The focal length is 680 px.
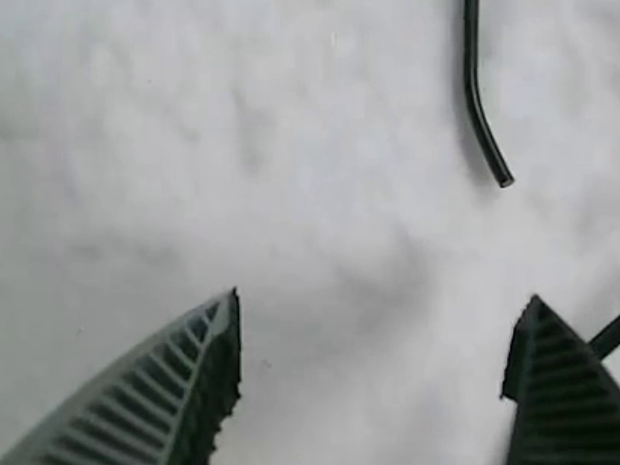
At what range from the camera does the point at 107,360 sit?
0.15m

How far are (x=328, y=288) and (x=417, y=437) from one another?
3.4cm

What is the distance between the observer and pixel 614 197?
13.5cm

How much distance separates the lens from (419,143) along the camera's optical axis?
0.14 meters

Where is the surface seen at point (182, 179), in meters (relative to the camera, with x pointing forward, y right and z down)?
(0.147, -0.028, -0.011)

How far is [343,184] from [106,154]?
54mm

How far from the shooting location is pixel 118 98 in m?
0.15

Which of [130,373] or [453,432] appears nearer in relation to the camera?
[130,373]

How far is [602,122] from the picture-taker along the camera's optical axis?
134 millimetres

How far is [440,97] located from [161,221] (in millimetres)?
65

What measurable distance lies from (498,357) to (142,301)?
0.07 metres

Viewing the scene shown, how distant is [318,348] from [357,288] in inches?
0.59

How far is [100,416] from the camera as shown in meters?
0.10

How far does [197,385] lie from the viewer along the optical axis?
102mm

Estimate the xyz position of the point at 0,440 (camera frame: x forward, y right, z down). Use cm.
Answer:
(15.6, -7.0, 4.7)

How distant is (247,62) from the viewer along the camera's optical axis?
0.472ft

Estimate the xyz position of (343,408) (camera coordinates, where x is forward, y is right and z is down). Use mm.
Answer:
(144, 7, 36)

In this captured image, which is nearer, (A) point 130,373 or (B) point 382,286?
(A) point 130,373

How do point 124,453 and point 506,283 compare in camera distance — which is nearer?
point 124,453

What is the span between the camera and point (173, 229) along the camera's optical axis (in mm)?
148

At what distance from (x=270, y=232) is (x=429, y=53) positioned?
0.05 metres
